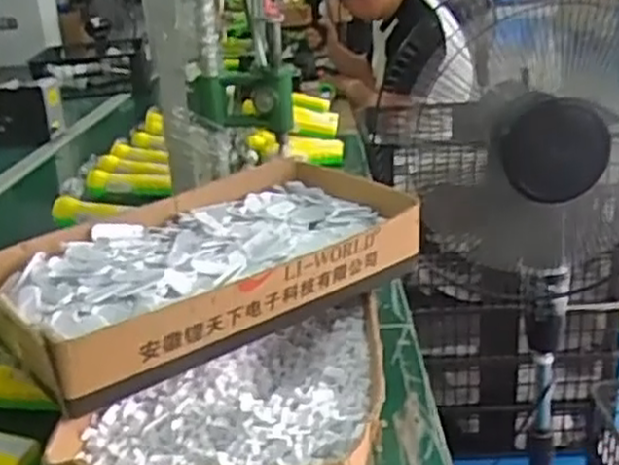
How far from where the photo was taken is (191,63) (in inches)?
46.12

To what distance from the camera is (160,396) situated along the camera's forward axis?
0.677 metres

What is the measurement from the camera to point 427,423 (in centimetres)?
70.3

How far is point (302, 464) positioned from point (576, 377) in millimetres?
1315

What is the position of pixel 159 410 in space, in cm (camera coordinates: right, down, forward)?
(-13.3, 15.7, 65.5)

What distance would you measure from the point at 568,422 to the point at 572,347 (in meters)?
0.211

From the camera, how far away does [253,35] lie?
3.765ft

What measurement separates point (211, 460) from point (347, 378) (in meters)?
0.163

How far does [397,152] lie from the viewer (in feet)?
5.205

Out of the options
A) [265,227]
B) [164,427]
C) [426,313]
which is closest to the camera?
[164,427]

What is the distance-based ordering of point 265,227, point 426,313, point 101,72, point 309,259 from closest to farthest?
point 309,259 → point 265,227 → point 426,313 → point 101,72

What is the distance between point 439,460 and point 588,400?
1214mm

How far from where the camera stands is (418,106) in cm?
183.5

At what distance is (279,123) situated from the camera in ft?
4.019

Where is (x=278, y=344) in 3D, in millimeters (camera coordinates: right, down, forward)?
(-33, 121, 806)

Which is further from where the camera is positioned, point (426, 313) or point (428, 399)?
point (426, 313)

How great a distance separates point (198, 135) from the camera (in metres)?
1.205

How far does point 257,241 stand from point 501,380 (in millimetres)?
1111

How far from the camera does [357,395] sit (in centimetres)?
64.1

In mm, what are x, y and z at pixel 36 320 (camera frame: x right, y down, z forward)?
(-240, 77, 651)

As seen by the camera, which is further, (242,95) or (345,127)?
(345,127)

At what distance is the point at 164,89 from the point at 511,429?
1.142 m

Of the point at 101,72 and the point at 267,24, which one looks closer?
the point at 267,24
